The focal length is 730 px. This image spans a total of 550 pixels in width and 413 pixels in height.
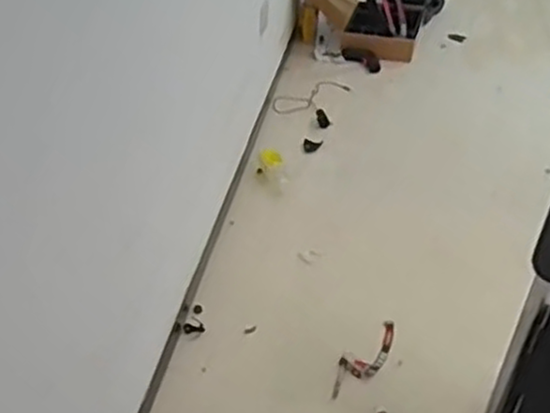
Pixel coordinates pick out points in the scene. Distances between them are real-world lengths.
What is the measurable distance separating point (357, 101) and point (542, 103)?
1.720 ft

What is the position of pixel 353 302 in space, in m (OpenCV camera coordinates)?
(0.165, 0.206, 1.608)

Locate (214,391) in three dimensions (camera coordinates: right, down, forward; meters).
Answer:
(-0.114, 0.344, 1.355)

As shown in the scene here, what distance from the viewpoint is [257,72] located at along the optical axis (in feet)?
6.703

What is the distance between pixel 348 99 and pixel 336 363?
113.0 centimetres

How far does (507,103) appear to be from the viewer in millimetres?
2247

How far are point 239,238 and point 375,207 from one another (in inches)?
14.99

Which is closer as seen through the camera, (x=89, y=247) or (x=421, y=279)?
(x=89, y=247)

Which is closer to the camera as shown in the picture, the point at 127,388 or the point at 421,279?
the point at 127,388

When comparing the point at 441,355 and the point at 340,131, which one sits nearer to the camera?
the point at 441,355

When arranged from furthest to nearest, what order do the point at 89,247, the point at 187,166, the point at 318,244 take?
1. the point at 318,244
2. the point at 187,166
3. the point at 89,247

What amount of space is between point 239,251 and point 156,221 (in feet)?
1.069

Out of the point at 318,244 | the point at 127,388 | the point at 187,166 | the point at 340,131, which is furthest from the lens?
the point at 340,131

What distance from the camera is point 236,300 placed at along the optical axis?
5.189ft

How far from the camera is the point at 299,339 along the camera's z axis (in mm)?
1499

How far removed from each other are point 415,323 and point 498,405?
0.704 metres

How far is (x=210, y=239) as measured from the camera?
66.91 inches

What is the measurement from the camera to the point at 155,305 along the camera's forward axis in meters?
1.330

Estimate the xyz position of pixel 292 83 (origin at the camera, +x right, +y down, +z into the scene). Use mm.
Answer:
(58, -419, 2494)

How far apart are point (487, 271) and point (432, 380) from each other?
33.5 cm

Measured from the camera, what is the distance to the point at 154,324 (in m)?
1.318

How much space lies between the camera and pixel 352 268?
1.711m

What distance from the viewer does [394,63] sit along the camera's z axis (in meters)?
2.607
